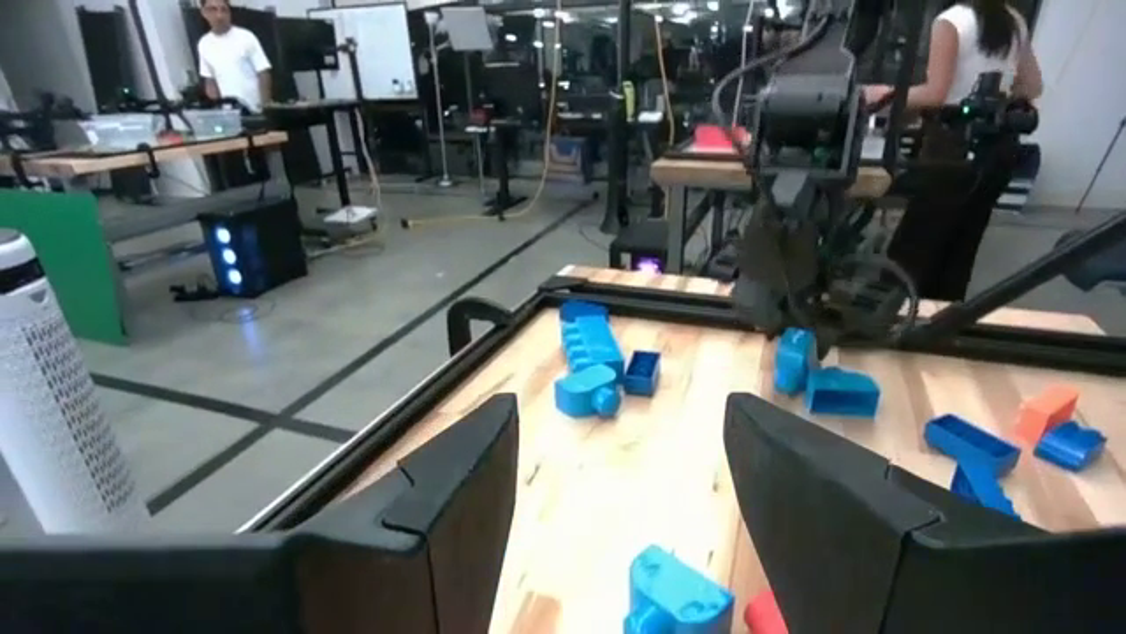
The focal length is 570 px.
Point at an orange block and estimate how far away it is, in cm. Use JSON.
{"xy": [1045, 411], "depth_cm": 51.3}
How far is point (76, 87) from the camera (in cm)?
334.6
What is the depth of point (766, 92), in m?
0.454
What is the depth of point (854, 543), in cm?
6.6
